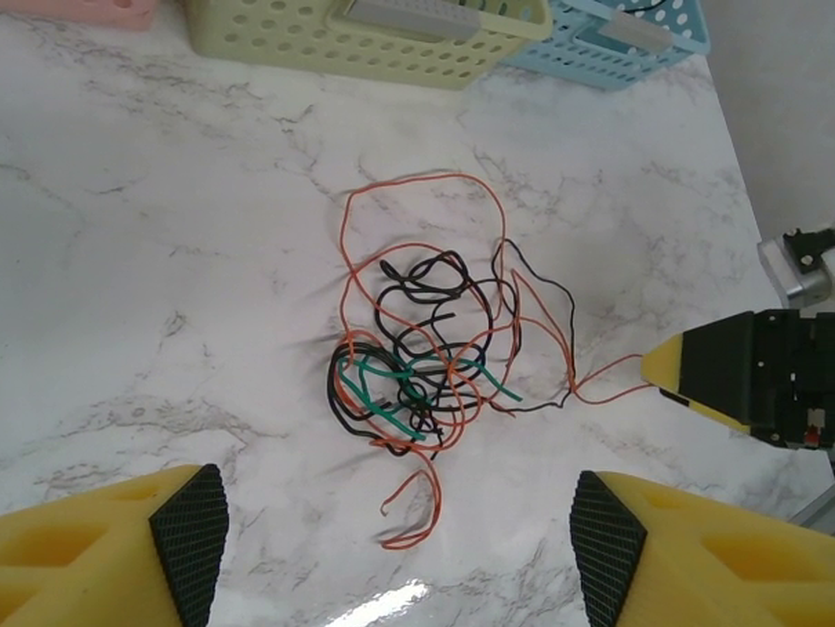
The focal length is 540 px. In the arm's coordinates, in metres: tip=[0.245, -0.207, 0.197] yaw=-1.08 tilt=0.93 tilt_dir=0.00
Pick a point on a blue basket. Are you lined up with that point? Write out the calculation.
Blue basket: at (583, 55)
Spot straight below the gripper: (187, 485)
Gap right in the image ≈ 0.252 m
Gap up in the image ≈ 0.329 m
Image right, in the arm's axes = (cos(yaw), sin(yaw)) = (cos(-1.08), sin(-1.08)) = (0.471, -0.882)
Image up, in the arm's axes = (-sin(yaw), cos(yaw)) = (0.882, 0.471)
Move = gap right × image right + gap up × image up = 0.252 × (0.471, -0.882) + 0.329 × (0.882, 0.471) = (0.409, -0.067) m
Target = tip + move = (0.245, -0.207) + (0.409, -0.067) = (0.654, -0.274) m
Length of the move = √(0.409² + (-0.067)²) = 0.414 m
Lined up (within 0.02 m)? 0.414 ≥ 0.02, so no
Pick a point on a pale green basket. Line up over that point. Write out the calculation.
Pale green basket: at (309, 35)
Spot straight below the gripper: (187, 485)
Gap right in the image ≈ 0.028 m
Gap up in the image ≈ 0.235 m
Image right, in the arm's axes = (cos(yaw), sin(yaw)) = (cos(-1.08), sin(-1.08)) = (0.471, -0.882)
Image up, in the arm's axes = (-sin(yaw), cos(yaw)) = (0.882, 0.471)
Move = gap right × image right + gap up × image up = 0.028 × (0.471, -0.882) + 0.235 × (0.882, 0.471) = (0.220, 0.086) m
Target = tip + move = (0.245, -0.207) + (0.220, 0.086) = (0.465, -0.121) m
Length of the move = √(0.220² + 0.086²) = 0.236 m
Lined up before moving (within 0.02 m)? 0.236 ≥ 0.02, so no
